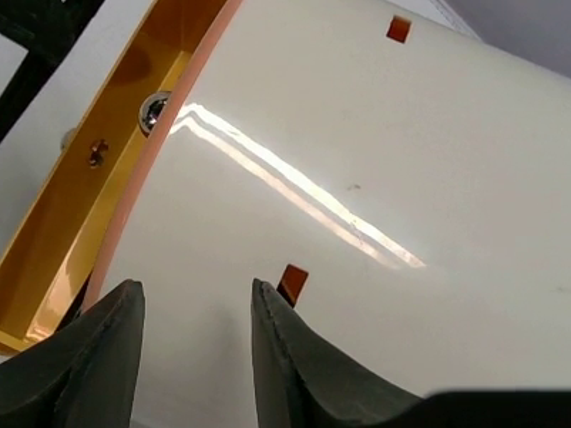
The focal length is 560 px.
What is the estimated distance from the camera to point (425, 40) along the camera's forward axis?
21.8 cm

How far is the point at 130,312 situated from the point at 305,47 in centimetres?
11.9

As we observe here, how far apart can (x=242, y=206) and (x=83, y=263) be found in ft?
0.504

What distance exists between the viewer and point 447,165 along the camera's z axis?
0.625 ft

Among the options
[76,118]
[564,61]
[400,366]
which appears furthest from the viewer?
[564,61]

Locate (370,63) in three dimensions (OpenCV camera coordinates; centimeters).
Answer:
(3.0, -5.3, 20.4)

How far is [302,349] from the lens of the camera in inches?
3.86

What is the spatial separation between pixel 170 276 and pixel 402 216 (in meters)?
0.076

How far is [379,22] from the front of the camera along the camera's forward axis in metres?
0.218

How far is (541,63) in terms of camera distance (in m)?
0.519

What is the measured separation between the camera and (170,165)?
17.7 cm

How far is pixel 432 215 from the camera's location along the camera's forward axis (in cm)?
18.3

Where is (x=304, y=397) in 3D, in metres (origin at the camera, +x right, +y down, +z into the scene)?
(0.002, 0.025, 0.077)

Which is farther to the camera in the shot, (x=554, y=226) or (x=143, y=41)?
(x=143, y=41)

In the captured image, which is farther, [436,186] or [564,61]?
[564,61]

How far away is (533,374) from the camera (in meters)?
0.177

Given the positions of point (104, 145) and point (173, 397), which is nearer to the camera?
point (173, 397)

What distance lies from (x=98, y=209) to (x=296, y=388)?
249 mm

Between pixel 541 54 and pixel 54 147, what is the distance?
0.424 metres

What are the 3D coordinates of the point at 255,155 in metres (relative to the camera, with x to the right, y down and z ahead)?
(-0.010, -0.019, 0.181)

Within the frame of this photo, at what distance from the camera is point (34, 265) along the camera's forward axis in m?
0.258

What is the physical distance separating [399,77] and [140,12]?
0.365 metres

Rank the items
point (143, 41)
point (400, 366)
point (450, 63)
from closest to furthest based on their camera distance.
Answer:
point (400, 366)
point (450, 63)
point (143, 41)
